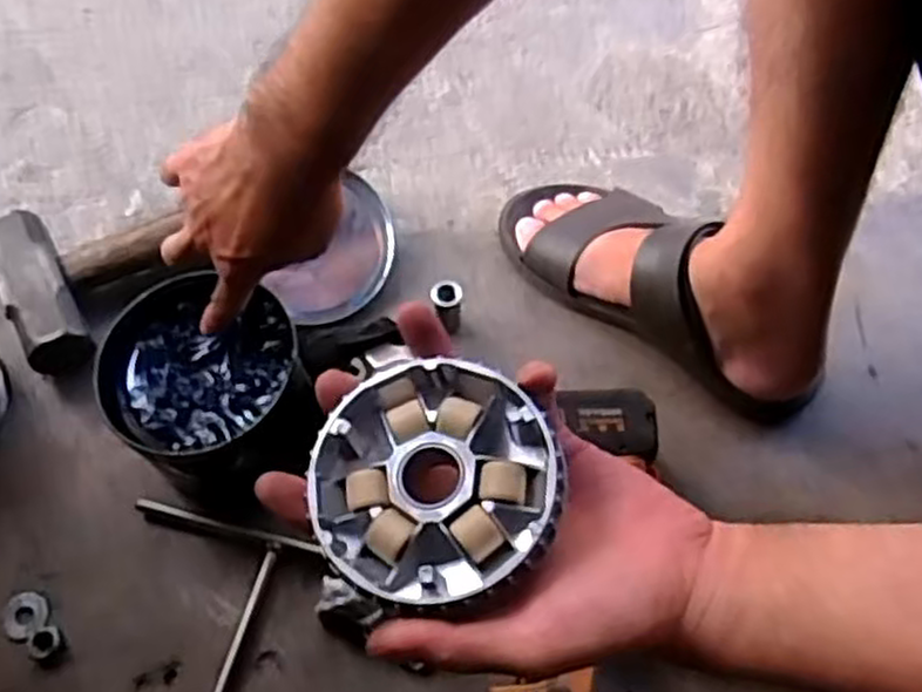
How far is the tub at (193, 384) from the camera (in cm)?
58.0
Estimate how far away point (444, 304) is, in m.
0.633
